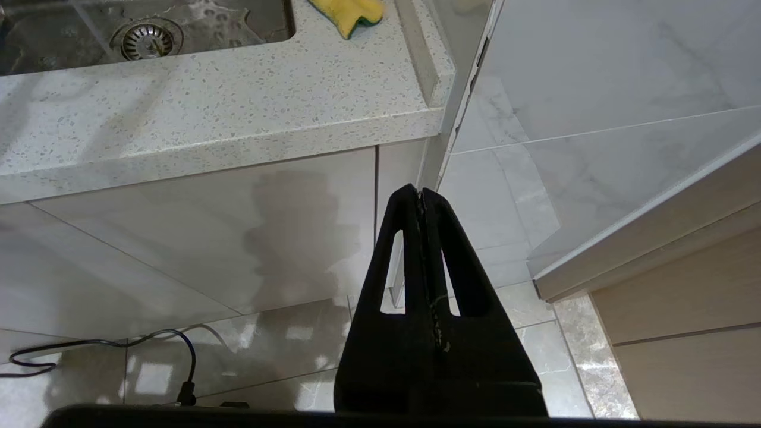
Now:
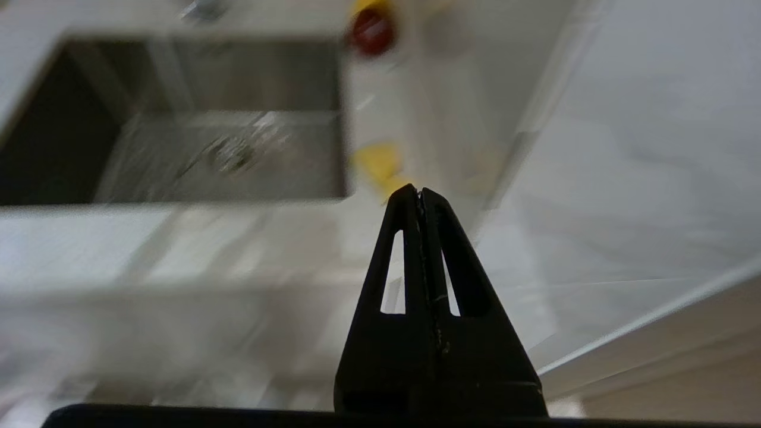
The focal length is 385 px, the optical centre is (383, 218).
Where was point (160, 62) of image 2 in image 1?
out of view
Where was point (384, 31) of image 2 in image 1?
out of view
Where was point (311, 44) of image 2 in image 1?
out of view
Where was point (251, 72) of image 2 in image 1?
out of view
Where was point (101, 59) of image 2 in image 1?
out of view
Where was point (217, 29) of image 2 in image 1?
out of view
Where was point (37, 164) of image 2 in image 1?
out of view
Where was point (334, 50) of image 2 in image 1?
out of view
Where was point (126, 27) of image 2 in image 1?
out of view
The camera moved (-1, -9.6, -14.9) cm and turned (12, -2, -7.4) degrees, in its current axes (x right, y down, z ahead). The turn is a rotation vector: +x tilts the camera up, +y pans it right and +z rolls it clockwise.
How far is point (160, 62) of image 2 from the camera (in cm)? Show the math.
Same point in image 1: out of view, so can't triangulate
Depth by eye ≈ 75.4 cm
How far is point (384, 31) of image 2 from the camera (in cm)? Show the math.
Same point in image 1: out of view, so can't triangulate
Depth by eye ≈ 69.9 cm
